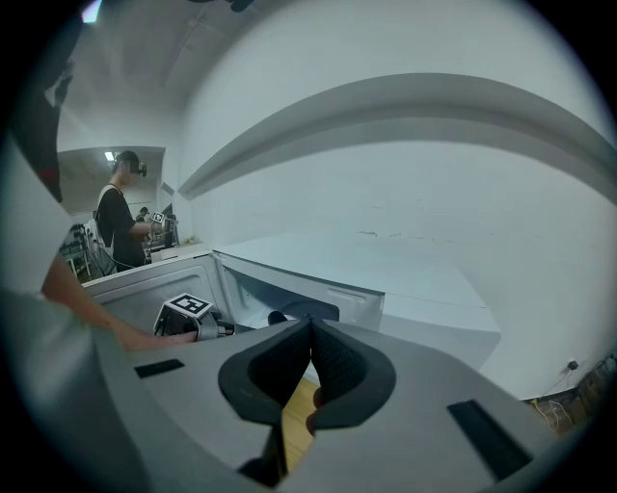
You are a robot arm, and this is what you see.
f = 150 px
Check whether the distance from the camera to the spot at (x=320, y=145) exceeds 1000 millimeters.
No
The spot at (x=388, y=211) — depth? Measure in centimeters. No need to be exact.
Around 48 centimeters
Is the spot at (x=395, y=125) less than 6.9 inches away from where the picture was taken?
No
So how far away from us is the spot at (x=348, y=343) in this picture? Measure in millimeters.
Around 69 millimeters
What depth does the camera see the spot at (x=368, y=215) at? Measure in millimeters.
Around 524 millimeters
